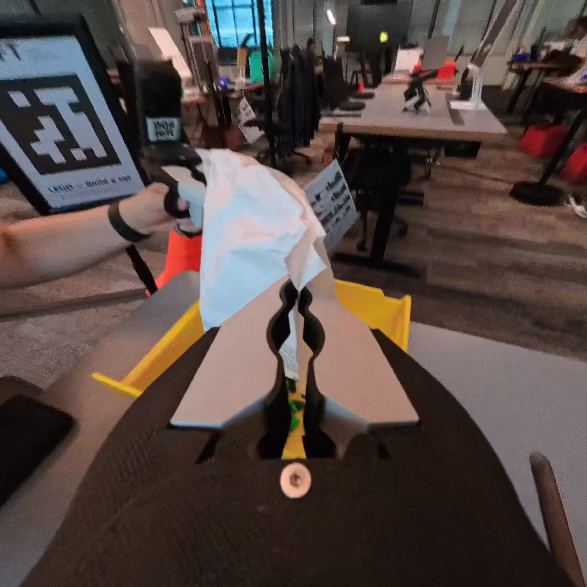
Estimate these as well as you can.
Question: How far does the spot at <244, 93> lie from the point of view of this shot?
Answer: 349 cm.

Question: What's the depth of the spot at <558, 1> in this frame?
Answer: 444 cm.

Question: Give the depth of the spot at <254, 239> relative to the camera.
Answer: 15 cm.

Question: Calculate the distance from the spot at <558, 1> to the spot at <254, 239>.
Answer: 799 cm.

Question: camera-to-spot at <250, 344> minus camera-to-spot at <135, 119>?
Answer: -162 cm.

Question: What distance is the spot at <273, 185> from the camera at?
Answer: 14 cm.

